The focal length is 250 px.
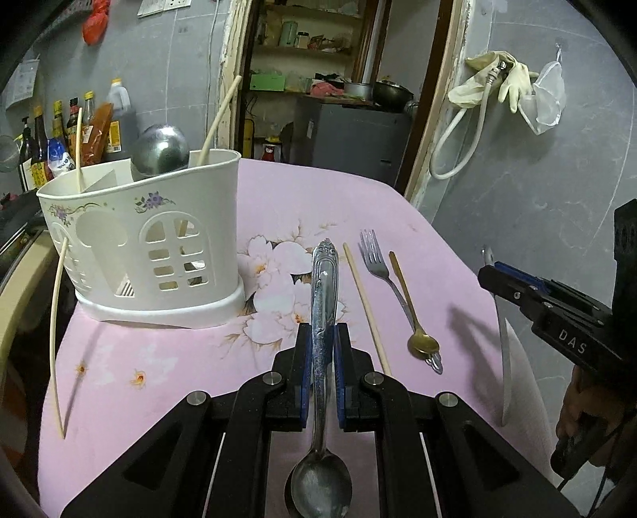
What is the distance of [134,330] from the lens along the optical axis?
0.16 m

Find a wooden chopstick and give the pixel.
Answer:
(368, 311)

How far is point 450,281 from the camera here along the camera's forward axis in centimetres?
27.3

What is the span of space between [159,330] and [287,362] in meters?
0.15

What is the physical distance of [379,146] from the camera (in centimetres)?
109.0

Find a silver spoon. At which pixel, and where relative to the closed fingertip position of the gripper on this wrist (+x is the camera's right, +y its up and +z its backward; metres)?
[323, 287], offset (0.002, 0.024, -0.009)

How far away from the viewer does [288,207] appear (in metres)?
0.34

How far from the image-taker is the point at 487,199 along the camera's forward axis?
657 mm

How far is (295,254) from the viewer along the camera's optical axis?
267 mm

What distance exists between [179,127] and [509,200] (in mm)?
1024

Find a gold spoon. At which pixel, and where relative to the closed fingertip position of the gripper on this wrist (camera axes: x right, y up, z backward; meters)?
[414, 319], offset (0.092, -0.015, -0.092)

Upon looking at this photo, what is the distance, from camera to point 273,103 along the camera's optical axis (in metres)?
1.53

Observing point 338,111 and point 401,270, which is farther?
point 338,111

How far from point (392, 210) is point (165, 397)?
399 mm

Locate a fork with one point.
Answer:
(377,267)

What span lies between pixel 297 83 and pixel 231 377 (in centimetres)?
202.9

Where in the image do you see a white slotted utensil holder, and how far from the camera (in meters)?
[147,243], 0.123 meters

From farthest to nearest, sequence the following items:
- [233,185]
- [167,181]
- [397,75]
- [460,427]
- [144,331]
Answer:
[397,75] > [144,331] > [233,185] > [167,181] > [460,427]

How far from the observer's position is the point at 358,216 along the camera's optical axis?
0.35 metres

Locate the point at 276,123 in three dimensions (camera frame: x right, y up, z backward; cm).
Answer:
(-33.8, 112.5, -164.3)

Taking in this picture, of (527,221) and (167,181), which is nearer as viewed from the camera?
(167,181)

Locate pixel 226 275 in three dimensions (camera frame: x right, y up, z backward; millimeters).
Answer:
(-70, -5, -174)

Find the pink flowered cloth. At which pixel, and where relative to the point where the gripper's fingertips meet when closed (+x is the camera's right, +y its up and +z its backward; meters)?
(167, 371), offset (-0.113, -0.042, -0.014)
